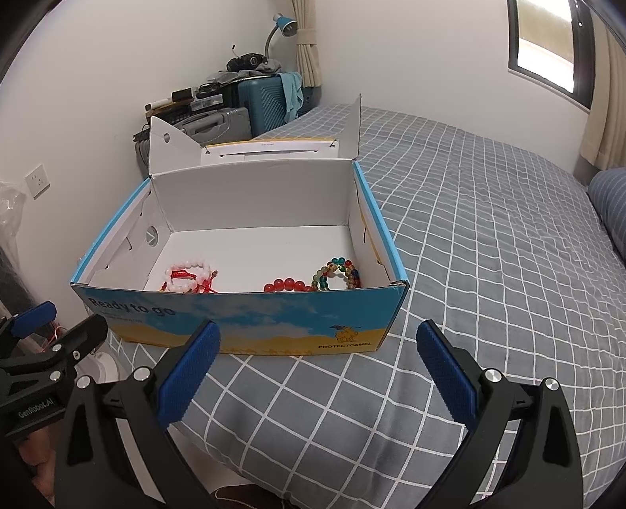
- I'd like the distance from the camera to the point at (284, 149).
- Roughly 53.9 cm.
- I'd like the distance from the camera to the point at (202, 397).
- Roughly 20.5 cm.
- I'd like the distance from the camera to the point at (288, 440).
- Roughly 17.3 cm.
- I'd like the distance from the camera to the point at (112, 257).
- Roughly 23.8 cm.
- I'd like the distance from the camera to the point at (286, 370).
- Roughly 22.9 cm.
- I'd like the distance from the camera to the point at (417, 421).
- Roughly 17.7 cm.
